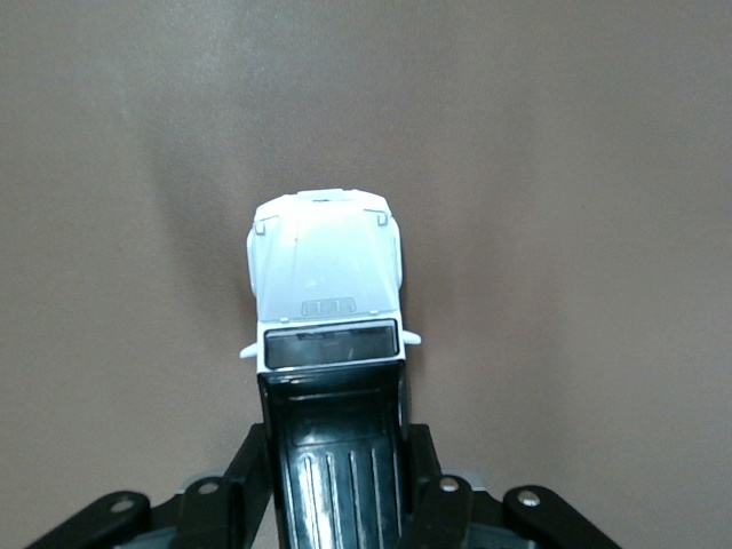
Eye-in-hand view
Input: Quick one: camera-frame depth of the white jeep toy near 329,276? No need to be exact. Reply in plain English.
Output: 0.14 metres from the camera.
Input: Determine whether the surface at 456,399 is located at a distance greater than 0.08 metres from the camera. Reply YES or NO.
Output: YES.
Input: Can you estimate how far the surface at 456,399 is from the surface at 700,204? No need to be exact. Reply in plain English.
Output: roughly 0.13 metres
